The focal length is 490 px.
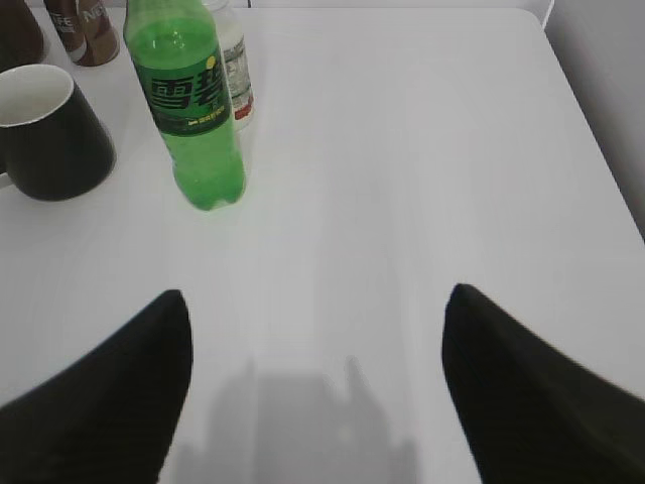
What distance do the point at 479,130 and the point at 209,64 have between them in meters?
0.27

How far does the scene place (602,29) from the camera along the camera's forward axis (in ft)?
1.76

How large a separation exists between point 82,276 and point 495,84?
1.404 feet

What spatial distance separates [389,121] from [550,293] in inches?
8.59

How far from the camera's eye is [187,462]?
306 mm

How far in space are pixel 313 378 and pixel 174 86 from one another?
8.40 inches

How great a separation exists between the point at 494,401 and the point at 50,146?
0.40 meters

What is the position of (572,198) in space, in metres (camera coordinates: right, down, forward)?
(0.211, -0.022, 0.423)

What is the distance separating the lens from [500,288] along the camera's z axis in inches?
14.71

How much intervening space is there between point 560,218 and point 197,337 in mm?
303

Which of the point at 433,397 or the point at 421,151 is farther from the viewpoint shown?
the point at 421,151

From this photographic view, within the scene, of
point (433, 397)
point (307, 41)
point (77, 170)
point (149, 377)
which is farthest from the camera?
point (307, 41)

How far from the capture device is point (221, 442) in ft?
1.03

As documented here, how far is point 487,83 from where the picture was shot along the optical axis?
515mm

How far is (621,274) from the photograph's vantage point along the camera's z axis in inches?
14.89

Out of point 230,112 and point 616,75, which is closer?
point 230,112

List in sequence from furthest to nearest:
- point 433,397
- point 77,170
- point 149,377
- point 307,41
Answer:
point 307,41, point 77,170, point 433,397, point 149,377

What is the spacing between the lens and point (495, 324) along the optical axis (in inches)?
3.69

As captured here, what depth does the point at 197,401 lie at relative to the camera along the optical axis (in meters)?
0.33

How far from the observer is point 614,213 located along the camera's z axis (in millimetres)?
412

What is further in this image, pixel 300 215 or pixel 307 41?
pixel 307 41

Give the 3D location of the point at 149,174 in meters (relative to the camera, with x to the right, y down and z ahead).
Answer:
(-0.160, -0.044, 0.453)

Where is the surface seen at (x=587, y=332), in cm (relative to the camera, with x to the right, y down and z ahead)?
(18.5, 7.7, 35.2)
